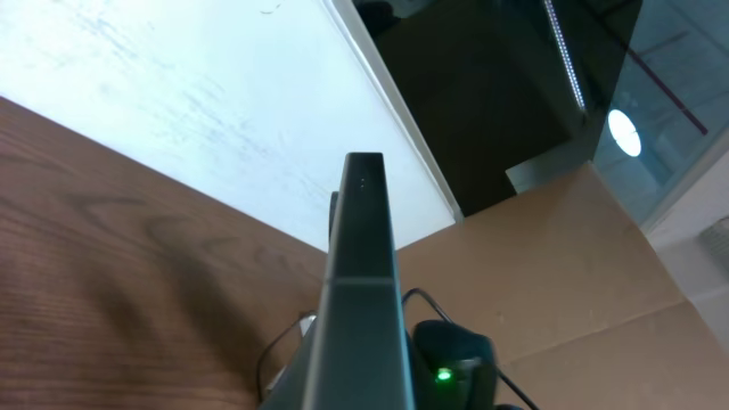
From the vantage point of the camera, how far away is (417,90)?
28.27 inches

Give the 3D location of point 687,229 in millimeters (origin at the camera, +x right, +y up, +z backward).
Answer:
(2388, -175, -2731)

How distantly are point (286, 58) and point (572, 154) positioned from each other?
3.117 ft

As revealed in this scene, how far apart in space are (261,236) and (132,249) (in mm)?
315

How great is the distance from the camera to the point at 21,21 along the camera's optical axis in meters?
0.348

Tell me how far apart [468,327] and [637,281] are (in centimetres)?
42.2

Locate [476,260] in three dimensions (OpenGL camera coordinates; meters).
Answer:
(0.317, -0.157, -1.072)

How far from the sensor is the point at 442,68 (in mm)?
695

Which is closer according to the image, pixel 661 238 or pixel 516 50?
pixel 516 50

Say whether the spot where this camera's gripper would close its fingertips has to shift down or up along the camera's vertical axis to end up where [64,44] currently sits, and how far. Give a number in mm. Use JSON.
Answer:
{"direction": "up", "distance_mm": 199}

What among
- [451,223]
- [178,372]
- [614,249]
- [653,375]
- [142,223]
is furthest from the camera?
[451,223]

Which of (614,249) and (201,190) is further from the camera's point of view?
(614,249)

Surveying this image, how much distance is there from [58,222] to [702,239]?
393.7cm

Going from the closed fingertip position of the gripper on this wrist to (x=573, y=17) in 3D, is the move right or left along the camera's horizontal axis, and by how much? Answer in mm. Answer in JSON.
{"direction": "right", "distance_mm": 402}

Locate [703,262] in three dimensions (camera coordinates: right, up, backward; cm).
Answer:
(263.8, -44.3, -287.5)

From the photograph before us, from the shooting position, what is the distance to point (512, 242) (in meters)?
1.045

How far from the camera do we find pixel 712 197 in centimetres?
224.3

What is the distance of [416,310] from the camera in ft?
3.583

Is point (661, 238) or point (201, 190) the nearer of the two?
point (201, 190)

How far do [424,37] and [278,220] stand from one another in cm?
47.4

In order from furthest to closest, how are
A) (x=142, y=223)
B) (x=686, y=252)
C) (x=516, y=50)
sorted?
(x=686, y=252), (x=516, y=50), (x=142, y=223)

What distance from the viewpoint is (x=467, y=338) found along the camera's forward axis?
0.291m

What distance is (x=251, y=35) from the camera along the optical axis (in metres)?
0.431

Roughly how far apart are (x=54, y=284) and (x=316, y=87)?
0.382 m

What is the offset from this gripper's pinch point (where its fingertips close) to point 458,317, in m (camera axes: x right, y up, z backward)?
(0.257, -0.278, -0.941)

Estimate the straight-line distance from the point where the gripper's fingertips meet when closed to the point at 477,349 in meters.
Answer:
0.215

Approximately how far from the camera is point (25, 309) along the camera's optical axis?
0.338 meters
